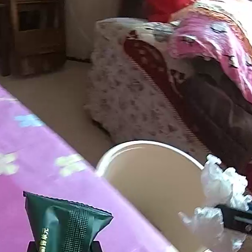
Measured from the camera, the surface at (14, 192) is 0.22 meters away.
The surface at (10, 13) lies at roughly 1.10 meters from the camera.
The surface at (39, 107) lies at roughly 1.13 meters from the camera.
